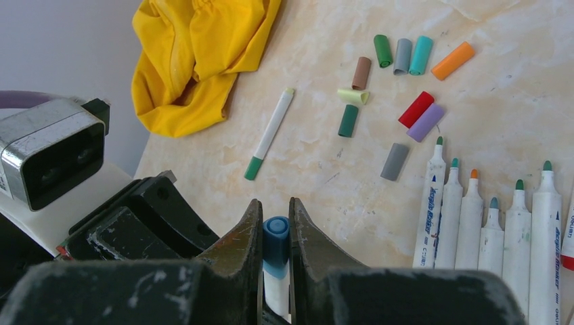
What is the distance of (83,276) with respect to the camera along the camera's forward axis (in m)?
0.033

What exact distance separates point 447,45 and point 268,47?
0.245m

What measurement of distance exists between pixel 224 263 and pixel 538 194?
0.196 m

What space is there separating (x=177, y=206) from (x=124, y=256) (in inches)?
1.57

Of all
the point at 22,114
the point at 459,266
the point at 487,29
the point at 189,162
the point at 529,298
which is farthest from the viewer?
the point at 189,162

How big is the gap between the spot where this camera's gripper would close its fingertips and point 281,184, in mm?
185

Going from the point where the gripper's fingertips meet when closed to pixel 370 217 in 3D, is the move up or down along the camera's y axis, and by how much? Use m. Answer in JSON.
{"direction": "down", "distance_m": 0.025}

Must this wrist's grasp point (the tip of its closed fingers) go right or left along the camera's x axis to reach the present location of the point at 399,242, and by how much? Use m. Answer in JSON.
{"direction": "right", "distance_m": 0.092}

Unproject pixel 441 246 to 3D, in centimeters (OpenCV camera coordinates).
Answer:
(10.6, 5.6, 19.9)

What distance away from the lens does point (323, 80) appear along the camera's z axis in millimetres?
326

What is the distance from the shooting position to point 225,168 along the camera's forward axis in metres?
0.419

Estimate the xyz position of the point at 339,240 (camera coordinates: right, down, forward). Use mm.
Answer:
(48, 69, 266)

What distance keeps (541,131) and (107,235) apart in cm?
26.0

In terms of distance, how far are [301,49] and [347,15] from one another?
0.068 m

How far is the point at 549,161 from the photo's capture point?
0.174 meters

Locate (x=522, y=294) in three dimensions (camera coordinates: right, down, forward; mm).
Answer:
(135, 75, 166)

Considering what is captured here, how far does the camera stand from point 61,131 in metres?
0.131

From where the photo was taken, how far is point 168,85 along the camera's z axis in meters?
0.482

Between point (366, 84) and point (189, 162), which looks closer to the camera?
point (366, 84)

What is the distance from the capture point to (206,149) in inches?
18.39

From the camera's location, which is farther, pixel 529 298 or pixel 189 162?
pixel 189 162

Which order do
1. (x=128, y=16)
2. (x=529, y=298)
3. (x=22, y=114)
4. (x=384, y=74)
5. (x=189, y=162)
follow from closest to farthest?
1. (x=22, y=114)
2. (x=529, y=298)
3. (x=384, y=74)
4. (x=189, y=162)
5. (x=128, y=16)

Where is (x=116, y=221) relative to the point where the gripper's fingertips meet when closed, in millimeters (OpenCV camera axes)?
(-84, 9, 0)

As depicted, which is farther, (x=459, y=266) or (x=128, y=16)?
(x=128, y=16)

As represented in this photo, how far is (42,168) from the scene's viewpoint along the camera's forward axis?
0.131 meters

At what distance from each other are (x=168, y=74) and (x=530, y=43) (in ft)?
1.487

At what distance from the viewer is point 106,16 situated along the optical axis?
0.577 m
